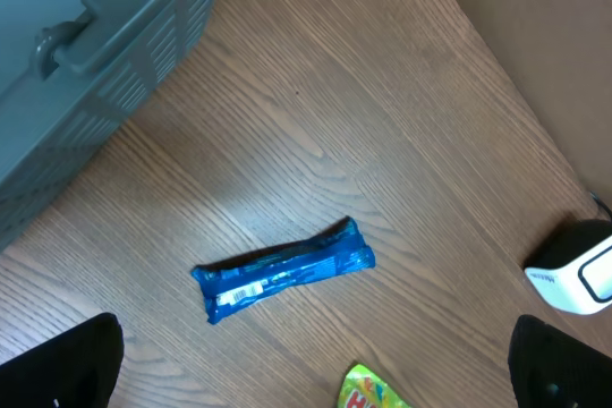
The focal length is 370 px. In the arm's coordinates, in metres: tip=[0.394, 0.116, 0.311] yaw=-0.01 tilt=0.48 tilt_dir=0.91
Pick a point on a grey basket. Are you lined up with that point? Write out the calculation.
Grey basket: pixel (16, 154)
Going straight down, the gripper lands at: (222, 212)
Offset right in the image ≈ -0.100 m
Offset up in the image ≈ 0.048 m
Image right, in the arm's axes = (cos(yaw), sin(yaw)) = (cos(-0.01), sin(-0.01)) = (1.000, -0.010)
Image up, in the arm's axes = (-sin(yaw), cos(yaw)) = (0.010, 1.000)
Move = offset right × image right + offset up × image up = -0.100 × (1.000, -0.010) + 0.048 × (0.010, 1.000) = (-0.100, 0.049) m
Goal = tip + move = (0.394, 0.116) + (-0.100, 0.049) = (0.294, 0.165) m
Distance to move = √((-0.100)² + 0.049²) = 0.111 m
Lined up (within 0.02 m)? 0.111 ≥ 0.02, so no
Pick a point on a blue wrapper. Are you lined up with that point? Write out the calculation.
Blue wrapper: pixel (336, 254)
Going straight down, the gripper lands at: (222, 212)
Offset right in the image ≈ 0.117 m
Offset up in the image ≈ -0.046 m
Image right, in the arm's axes = (cos(yaw), sin(yaw)) = (cos(-0.01), sin(-0.01)) = (1.000, -0.010)
Image up, in the arm's axes = (-sin(yaw), cos(yaw)) = (0.010, 1.000)
Move = offset right × image right + offset up × image up = 0.117 × (1.000, -0.010) + (-0.046) × (0.010, 1.000) = (0.117, -0.047) m
Goal = tip + move = (0.394, 0.116) + (0.117, -0.047) = (0.511, 0.069) m
Distance to move = √(0.117² + (-0.047)²) = 0.126 m
Lined up (within 0.02 m)? 0.126 ≥ 0.02, so no
